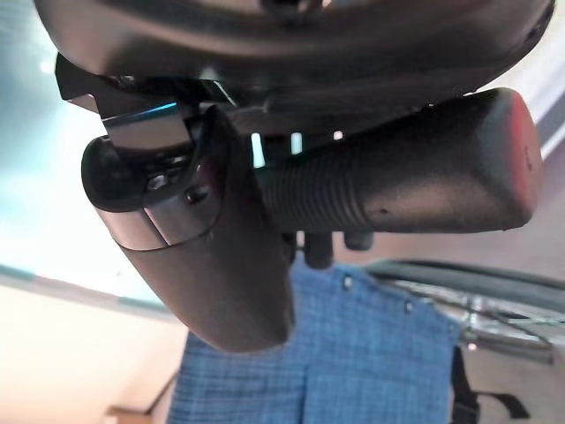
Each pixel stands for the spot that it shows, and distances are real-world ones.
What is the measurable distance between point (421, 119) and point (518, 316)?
0.396 meters

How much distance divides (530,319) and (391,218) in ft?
1.324

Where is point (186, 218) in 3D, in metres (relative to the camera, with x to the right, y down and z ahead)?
(-0.020, 0.000, 0.057)

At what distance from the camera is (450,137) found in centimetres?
6.0

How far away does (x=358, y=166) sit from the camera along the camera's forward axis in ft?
0.237

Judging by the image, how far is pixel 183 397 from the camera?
13.9 cm

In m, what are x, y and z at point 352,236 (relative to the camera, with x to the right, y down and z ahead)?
(0.038, 0.009, 0.143)

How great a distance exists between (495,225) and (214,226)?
0.211 ft

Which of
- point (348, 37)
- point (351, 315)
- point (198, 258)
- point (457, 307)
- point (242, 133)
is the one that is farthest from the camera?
point (457, 307)

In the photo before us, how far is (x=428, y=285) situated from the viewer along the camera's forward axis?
0.289 meters

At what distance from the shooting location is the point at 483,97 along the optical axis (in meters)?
0.060

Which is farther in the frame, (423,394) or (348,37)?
(423,394)

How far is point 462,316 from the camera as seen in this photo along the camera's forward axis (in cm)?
36.6

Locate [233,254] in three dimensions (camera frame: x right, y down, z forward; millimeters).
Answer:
(-12, 9, 67)

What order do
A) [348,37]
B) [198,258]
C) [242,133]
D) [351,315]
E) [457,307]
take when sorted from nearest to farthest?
[348,37] < [198,258] < [242,133] < [351,315] < [457,307]

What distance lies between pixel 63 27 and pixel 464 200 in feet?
0.267

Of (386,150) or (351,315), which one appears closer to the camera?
(386,150)

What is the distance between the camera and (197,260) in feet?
0.208

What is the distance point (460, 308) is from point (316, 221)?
35.7cm

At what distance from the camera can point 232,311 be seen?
7.6 cm

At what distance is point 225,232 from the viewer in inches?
2.47

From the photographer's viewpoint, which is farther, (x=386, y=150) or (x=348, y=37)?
(x=386, y=150)
